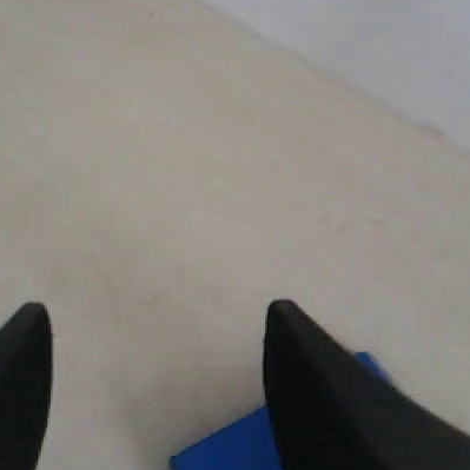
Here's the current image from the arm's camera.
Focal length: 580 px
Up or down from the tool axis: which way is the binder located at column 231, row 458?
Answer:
It's down in the gripper's frame.
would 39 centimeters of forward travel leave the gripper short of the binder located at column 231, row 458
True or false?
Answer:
False.
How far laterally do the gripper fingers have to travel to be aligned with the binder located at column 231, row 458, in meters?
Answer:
Should be 0.042 meters right.
